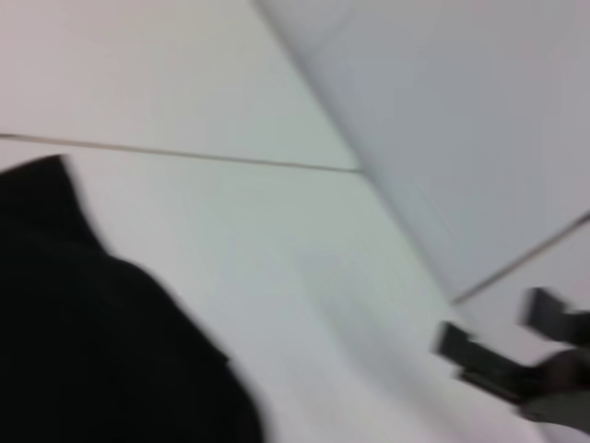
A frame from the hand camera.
What's the camera's distance to the shirt at column 92, row 351 (m)? Round it.
0.27 metres

I'd like the distance from the camera to the spot at pixel column 514, row 177. Use m. Round it.
0.62 metres

What distance separates the spot at pixel column 287, row 62 from the camera (m)? Round it.
0.75 metres

How far is the spot at pixel column 399, row 173 from where the picture was taken (m)? Round it.
0.69 metres

Compute the depth of the spot at pixel column 356, row 377 in camera coordinates. Use m. Round it.
0.42 metres

